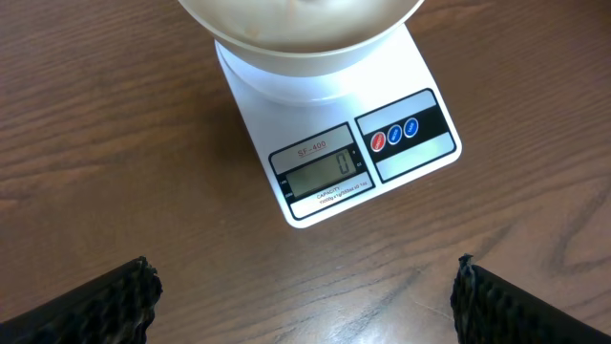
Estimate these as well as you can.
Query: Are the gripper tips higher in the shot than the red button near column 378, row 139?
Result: No.
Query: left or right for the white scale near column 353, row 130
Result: Right, as far as I can tell.
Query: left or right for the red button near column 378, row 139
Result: Right, as far as I can tell.
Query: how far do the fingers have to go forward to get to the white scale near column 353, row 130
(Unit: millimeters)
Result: Roughly 160 millimeters.
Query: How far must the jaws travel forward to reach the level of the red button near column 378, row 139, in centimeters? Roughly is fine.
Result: 16 centimeters.
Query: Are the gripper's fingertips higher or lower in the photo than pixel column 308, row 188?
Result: The gripper's fingertips are lower in the photo.
